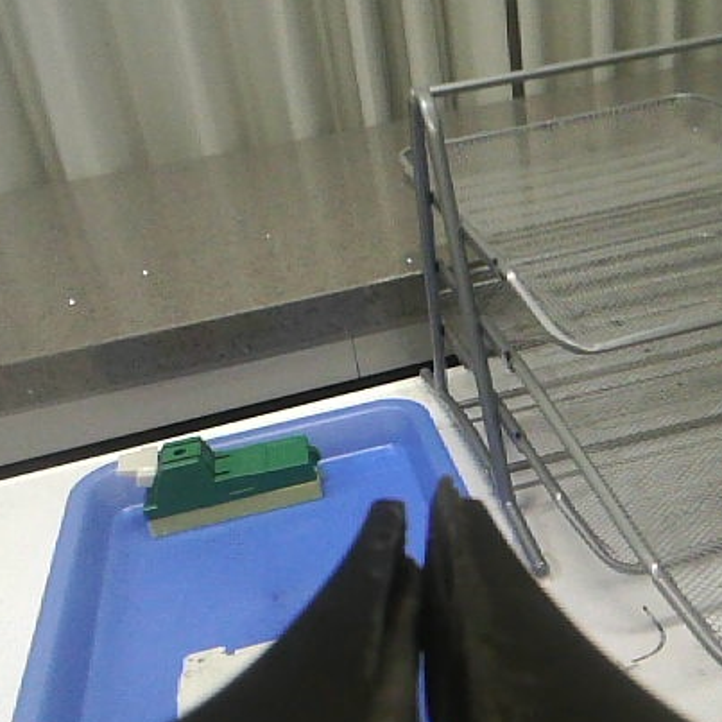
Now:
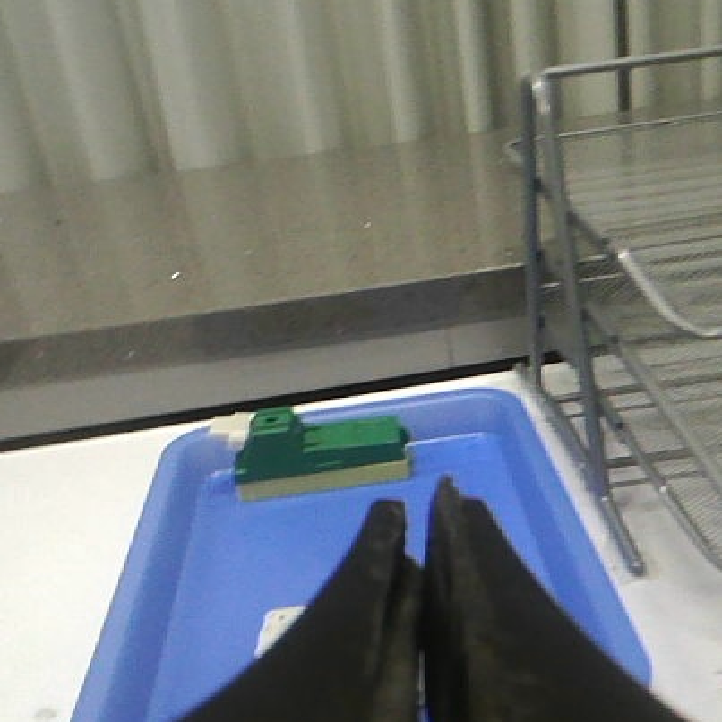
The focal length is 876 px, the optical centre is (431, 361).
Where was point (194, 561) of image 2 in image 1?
[110, 603]
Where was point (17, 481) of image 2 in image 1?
out of view
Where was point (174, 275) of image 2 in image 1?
[72, 301]
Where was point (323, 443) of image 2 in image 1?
[234, 470]
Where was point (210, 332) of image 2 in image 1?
[112, 361]
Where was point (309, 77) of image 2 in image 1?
[199, 79]
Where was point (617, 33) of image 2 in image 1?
[507, 14]
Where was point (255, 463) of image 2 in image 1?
[166, 497]
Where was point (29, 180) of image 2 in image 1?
out of view
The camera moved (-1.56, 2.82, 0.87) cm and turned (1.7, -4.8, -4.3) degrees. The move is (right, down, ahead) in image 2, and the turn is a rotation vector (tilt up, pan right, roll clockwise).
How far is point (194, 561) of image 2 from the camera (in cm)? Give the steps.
Same point in image 1: (110, 603)
Lens distortion: small
Corrected for the turn = (110, 603) rotated by (-1.7, 4.8, 4.3) degrees = (171, 602)
Shift in y = 602 - 561 = 41 px
Pixels from centre = 602 - 361 = 241 px
Depth = (focal length · move down - pixels from centre · move ahead) / shift = (876 · 2.82 - 241 · 0.87) / 41 = (2470.32 - 209.67) / 41 = 2260.65 / 41 = 55.1 cm
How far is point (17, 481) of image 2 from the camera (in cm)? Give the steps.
Same point in image 1: out of view, so can't triangulate
Depth by eye ≈ 66.5 cm
